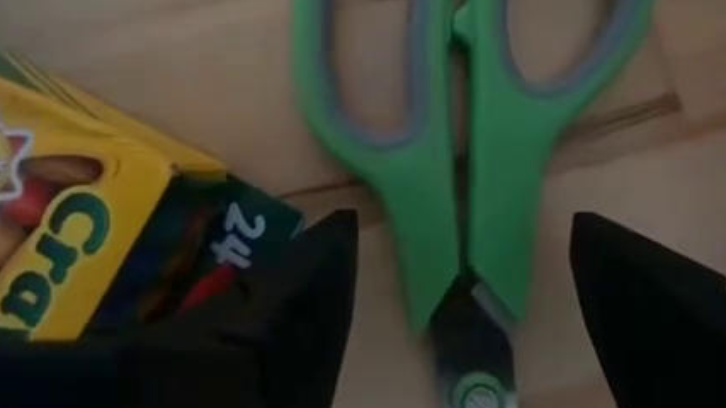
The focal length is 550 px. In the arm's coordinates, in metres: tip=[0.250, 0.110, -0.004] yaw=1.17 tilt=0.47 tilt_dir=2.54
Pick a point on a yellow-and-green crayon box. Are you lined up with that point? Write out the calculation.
Yellow-and-green crayon box: at (26, 225)
Going straight down, the gripper lands at: (471, 240)
Gap right in the image: about -0.075 m
Gap up in the image: about 0.004 m
Image right, in the arm's axes = (cos(yaw), sin(yaw)) = (cos(1.17), sin(1.17)) = (0.390, 0.921)
Image up, in the arm's axes = (-sin(yaw), cos(yaw)) = (-0.921, 0.390)
Move = gap right * image right + gap up * image up = -0.075 * (0.390, 0.921) + 0.004 * (-0.921, 0.390) = (-0.033, -0.068) m
Goal = tip + move = (0.250, 0.110) + (-0.033, -0.068) = (0.217, 0.042) m
Length of the move = sqrt((-0.033)^2 + (-0.068)^2) = 0.076 m
Lined up (within 0.02 m)? 0.076 >= 0.02, so no
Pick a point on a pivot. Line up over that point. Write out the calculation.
Pivot: at (468, 395)
Going straight down, the gripper lands at: (471, 240)
Gap right in the image: about 0.000 m
Gap up in the image: about -0.030 m
Image right, in the arm's axes = (cos(yaw), sin(yaw)) = (cos(1.17), sin(1.17)) = (0.390, 0.921)
Image up, in the arm's axes = (-sin(yaw), cos(yaw)) = (-0.921, 0.390)
Move = gap right * image right + gap up * image up = 0.000 * (0.390, 0.921) + (-0.030) * (-0.921, 0.390) = (0.028, -0.012) m
Goal = tip + move = (0.250, 0.110) + (0.028, -0.012) = (0.278, 0.098) m
Length of the move = sqrt(0.028^2 + (-0.012)^2) = 0.030 m
Lined up already (within 0.02 m)? 0.030 >= 0.02, so no
